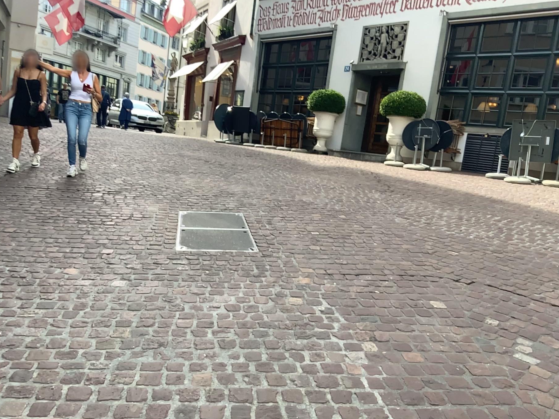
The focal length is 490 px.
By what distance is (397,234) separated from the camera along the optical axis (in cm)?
486

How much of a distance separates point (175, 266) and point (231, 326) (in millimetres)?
976

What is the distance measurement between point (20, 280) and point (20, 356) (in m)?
0.94

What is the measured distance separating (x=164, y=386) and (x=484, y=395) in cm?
143

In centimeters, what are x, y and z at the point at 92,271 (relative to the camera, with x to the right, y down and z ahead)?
(-125, 41, 327)

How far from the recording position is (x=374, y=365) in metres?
2.40

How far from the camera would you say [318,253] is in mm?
4100

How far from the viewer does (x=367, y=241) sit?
14.9 ft

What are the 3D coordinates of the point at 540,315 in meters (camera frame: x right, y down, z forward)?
(1.68, 0.68, 3.17)

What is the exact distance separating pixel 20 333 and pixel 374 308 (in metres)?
1.98

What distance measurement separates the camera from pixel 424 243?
4.62 meters

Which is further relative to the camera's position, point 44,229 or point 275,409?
point 44,229

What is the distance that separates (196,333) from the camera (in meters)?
2.55

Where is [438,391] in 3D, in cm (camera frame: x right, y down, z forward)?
(72, 83, 223)

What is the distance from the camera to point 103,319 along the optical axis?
2.62 m

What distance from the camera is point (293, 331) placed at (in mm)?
2676

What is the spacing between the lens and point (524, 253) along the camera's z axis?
4.60m

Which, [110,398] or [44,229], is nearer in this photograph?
[110,398]

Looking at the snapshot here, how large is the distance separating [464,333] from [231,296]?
1.39 meters

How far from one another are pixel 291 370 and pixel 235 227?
96.2 inches
